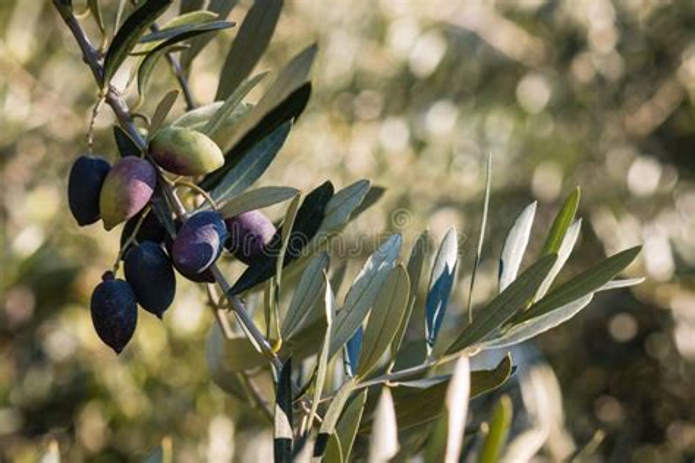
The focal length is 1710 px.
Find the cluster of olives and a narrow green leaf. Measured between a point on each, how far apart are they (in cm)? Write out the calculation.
Cluster of olives: pixel (150, 235), depth ≈ 49.9 cm
Narrow green leaf: pixel (481, 233), depth ≈ 51.1 cm
Difference across the image ≈ 9.8 cm
Depth difference = 51.1 - 49.9 = 1.2 cm
Distance = √(difference across the image² + depth difference²) = √(9.8² + 1.2²) = 9.9 cm
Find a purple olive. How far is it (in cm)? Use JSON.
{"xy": [115, 312], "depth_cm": 48.4}
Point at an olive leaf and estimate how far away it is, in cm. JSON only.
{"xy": [323, 350], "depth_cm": 46.1}
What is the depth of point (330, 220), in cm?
49.9
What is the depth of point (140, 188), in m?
0.469
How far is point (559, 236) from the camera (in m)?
0.508
